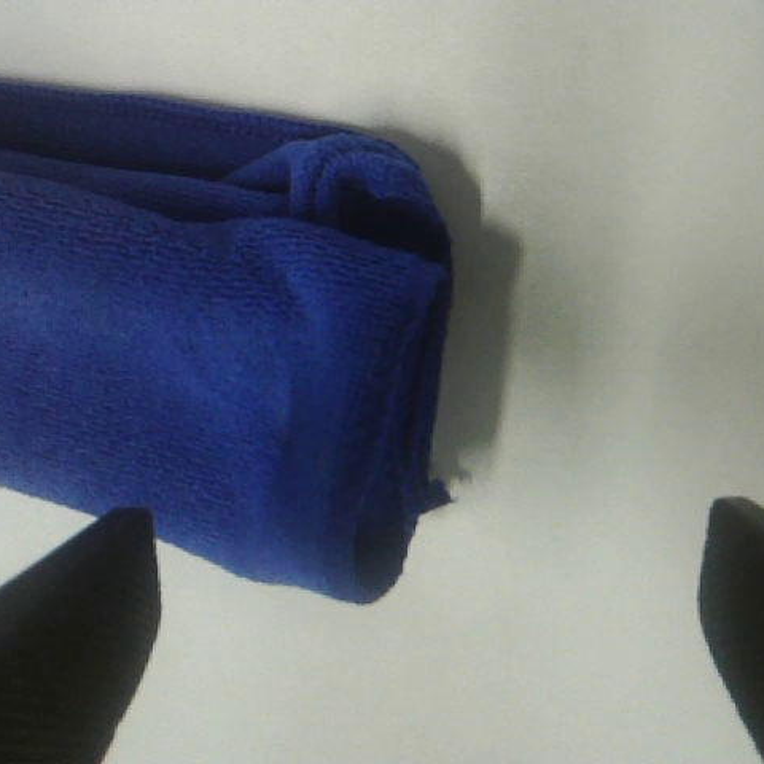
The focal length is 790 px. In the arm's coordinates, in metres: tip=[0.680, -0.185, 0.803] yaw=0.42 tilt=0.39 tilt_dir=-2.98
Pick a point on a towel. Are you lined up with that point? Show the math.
Towel: at (156, 366)
Where the gripper would land: (514, 441)
Offset right in the image ≈ -0.062 m
Offset up in the image ≈ 0.019 m
Image right, in the arm's axes = (cos(yaw), sin(yaw)) = (cos(0.42), sin(0.42)) = (0.913, 0.408)
Image up, in the arm's axes = (-sin(yaw), cos(yaw)) = (-0.408, 0.913)
Move = offset right · image right + offset up · image up = -0.062 · (0.913, 0.408) + 0.019 · (-0.408, 0.913) = (-0.064, -0.008) m
Target = tip + move = (0.680, -0.185) + (-0.064, -0.008) = (0.616, -0.193) m
Distance to move = √((-0.064)² + (-0.008)²) = 0.064 m
Lined up (within 0.02 m)? 0.064 ≥ 0.02, so no
